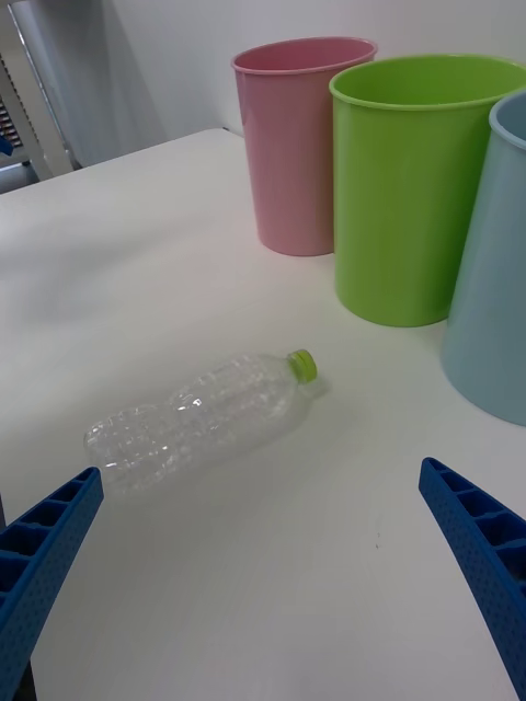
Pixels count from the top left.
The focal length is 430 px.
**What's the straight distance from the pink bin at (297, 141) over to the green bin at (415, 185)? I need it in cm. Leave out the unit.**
17.1

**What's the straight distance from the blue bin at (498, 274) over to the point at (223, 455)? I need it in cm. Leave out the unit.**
26.2

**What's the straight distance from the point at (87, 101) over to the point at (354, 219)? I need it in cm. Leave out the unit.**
201.3

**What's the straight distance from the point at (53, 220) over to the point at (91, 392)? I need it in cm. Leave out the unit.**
44.2

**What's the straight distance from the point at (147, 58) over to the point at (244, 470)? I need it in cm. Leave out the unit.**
127.0

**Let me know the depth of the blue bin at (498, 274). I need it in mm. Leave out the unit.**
312

